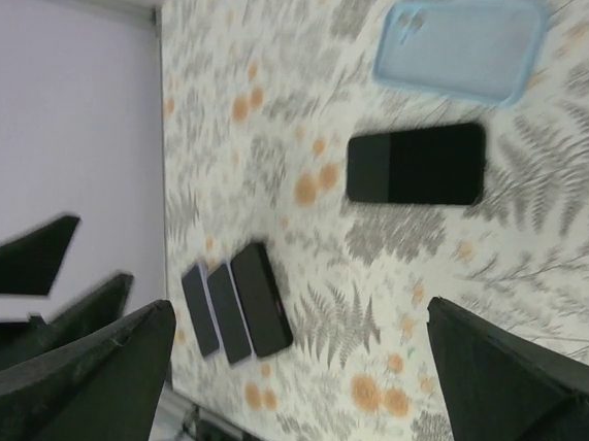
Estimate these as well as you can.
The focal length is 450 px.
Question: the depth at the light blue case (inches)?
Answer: about 14.7 inches

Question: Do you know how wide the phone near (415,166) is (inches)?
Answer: about 2.6 inches

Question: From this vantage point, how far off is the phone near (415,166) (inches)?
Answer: about 16.1 inches

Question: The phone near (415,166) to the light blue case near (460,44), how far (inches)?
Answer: about 4.2 inches

